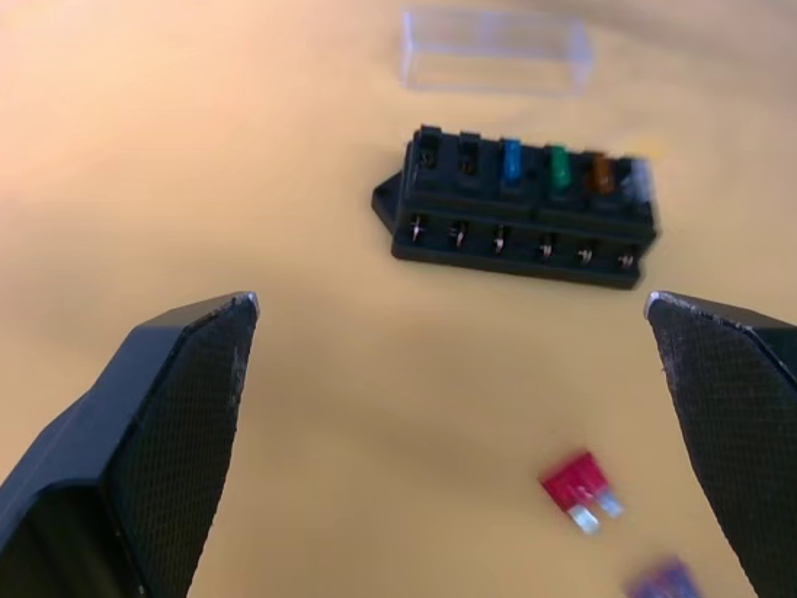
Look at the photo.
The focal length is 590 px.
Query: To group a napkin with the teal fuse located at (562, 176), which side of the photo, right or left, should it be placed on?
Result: Right.
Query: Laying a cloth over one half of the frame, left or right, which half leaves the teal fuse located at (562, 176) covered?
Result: Right.
